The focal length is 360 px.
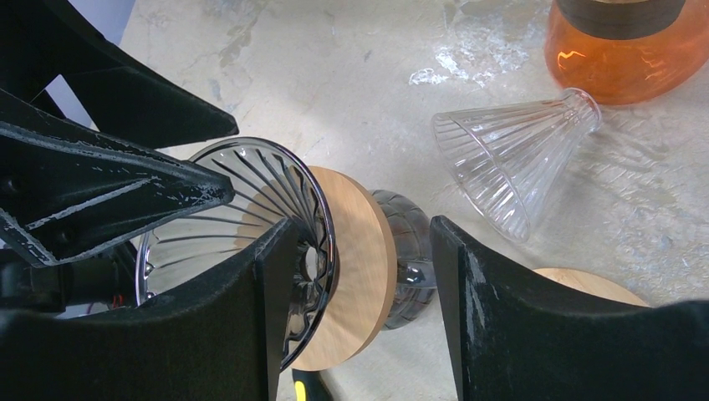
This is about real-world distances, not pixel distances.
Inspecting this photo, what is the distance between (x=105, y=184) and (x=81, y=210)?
0.74 inches

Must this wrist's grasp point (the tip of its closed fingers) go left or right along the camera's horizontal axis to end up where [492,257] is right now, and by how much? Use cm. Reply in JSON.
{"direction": "right", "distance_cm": 3.7}

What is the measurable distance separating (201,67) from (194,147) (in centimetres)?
10.5

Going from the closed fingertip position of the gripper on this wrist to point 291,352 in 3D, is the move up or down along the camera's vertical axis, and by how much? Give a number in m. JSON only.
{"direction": "down", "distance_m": 0.038}

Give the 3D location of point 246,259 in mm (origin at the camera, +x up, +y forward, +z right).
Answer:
(-15, 104, -33)

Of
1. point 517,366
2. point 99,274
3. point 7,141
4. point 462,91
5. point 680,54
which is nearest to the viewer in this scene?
point 517,366

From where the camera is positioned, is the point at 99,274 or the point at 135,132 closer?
the point at 135,132

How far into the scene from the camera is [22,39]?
0.17 metres

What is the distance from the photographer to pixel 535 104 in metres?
0.21

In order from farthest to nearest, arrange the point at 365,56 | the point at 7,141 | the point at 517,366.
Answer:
the point at 365,56
the point at 7,141
the point at 517,366

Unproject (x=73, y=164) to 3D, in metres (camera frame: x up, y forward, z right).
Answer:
(0.016, 0.143, -0.115)

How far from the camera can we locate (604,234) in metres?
0.23

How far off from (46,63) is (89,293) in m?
0.41

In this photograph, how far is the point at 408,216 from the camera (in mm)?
262

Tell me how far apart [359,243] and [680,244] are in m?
0.18

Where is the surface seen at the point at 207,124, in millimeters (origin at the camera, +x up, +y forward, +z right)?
(47, 212, -90)

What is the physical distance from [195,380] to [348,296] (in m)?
0.14

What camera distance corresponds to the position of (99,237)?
164 millimetres

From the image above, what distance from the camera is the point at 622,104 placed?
0.723 ft

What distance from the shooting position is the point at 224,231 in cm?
21.0

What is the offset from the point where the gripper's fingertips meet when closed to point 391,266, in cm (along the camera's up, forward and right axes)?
(-0.5, 4.2, 1.8)

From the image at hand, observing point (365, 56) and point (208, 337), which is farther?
point (365, 56)

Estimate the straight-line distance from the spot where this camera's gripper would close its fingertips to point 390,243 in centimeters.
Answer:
4.8

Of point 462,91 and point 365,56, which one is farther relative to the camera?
point 365,56

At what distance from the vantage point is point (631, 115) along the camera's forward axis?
22.3cm

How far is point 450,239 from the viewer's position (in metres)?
0.12

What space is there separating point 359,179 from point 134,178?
0.638ft
